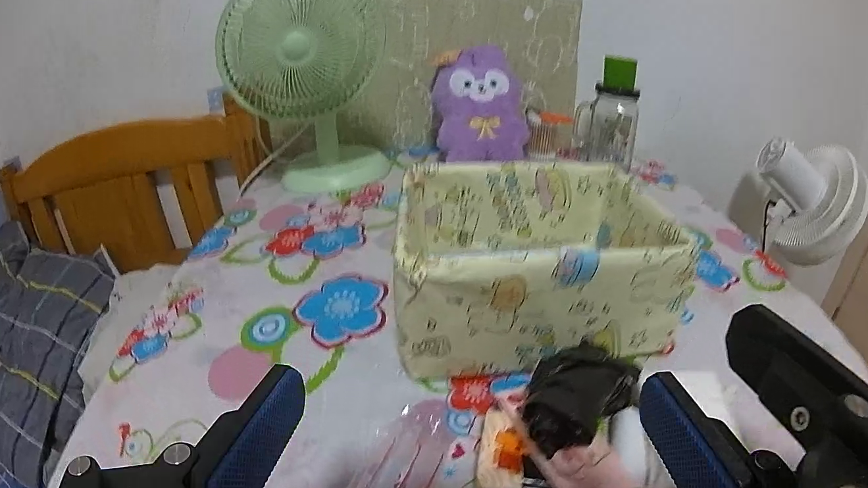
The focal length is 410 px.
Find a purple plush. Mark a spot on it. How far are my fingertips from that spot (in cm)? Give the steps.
Where the fingertips would meet: at (469, 358), depth ≈ 13.1 cm
Purple plush: at (478, 100), depth ≈ 56.6 cm
Forward = object depth - fingertip depth = 56.6 - 13.1 = 43.5 cm
Right of the fingertips ≈ 1.2 cm
Down from the fingertips ≈ -25.7 cm
Distance = √(forward² + right² + down²) = √(43.5² + 1.2² + (-25.7)²) = 50.5 cm
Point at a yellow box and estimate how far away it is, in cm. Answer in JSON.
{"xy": [518, 260], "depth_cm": 21.7}
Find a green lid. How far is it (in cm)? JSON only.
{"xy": [620, 71], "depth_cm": 53.4}
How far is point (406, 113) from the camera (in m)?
0.673
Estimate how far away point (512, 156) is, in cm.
58.8
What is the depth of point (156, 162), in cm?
61.3
